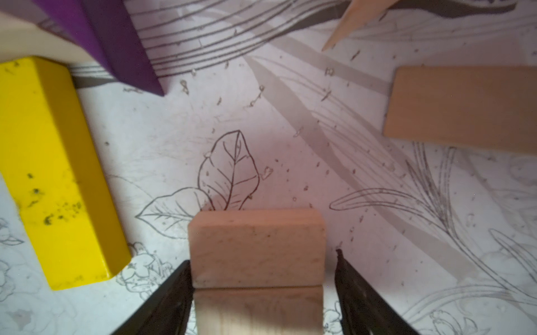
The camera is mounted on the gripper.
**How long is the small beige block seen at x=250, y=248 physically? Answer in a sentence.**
At full length, the small beige block seen at x=250, y=248 measures close to 5.9 cm.

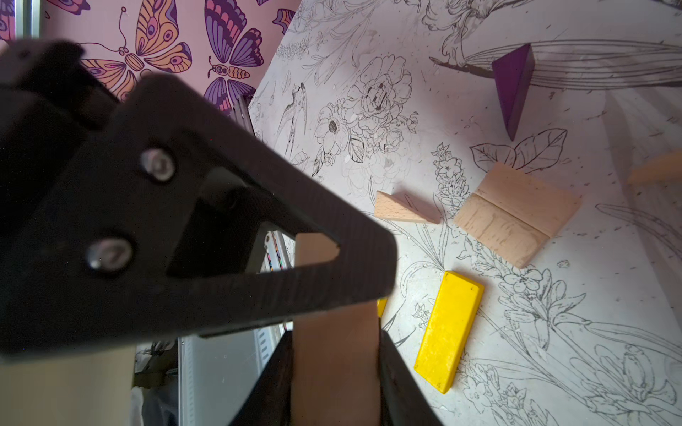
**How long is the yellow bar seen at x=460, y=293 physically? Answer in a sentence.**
At full length, the yellow bar seen at x=460, y=293 measures close to 9.2 cm.

